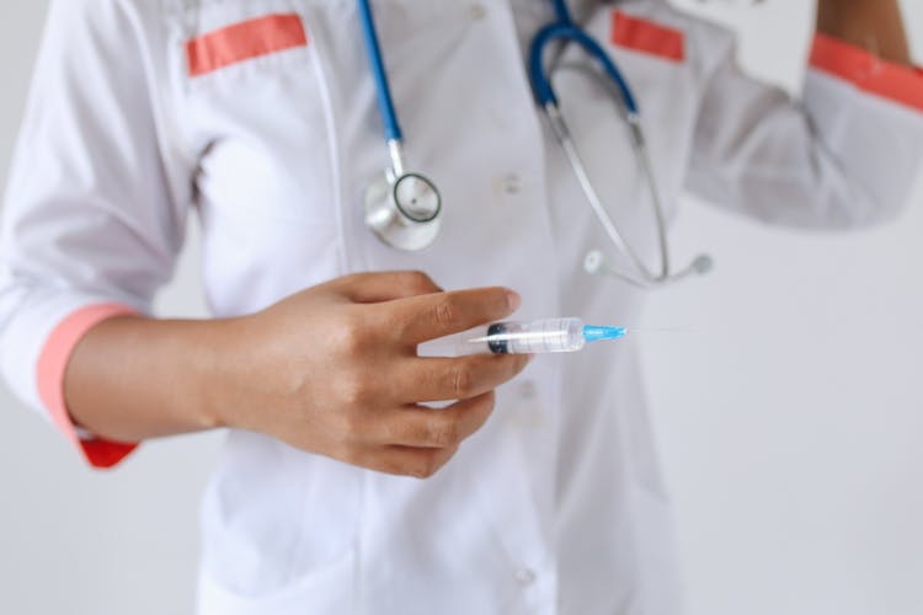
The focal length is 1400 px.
- camera depth of the stethoscope chest piece located at 404,210 (m): 0.72
- grip width for the stethoscope chest piece located at 404,210 (m): 0.04
- the syringe located at 521,338 depth (from camera) (m): 0.68
